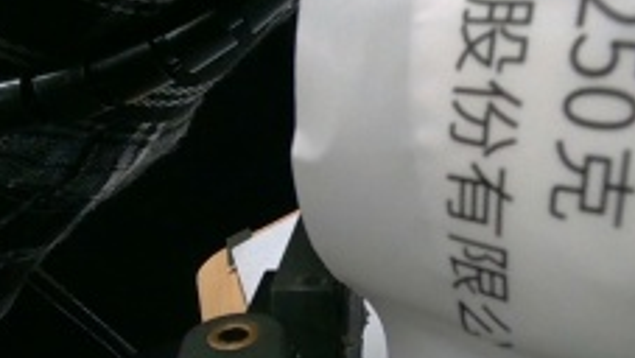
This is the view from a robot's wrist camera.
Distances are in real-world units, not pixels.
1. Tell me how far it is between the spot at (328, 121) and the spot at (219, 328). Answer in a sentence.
The vector from the spot at (328, 121) to the spot at (219, 328) has a length of 3 cm.
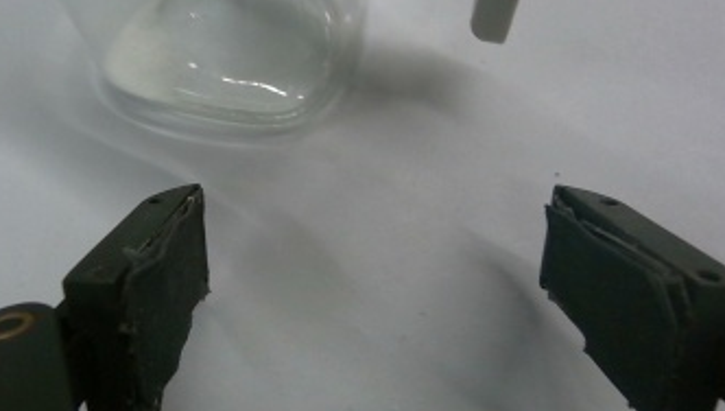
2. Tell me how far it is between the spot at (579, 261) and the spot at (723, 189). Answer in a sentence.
The vector from the spot at (579, 261) to the spot at (723, 189) has a length of 8 cm.
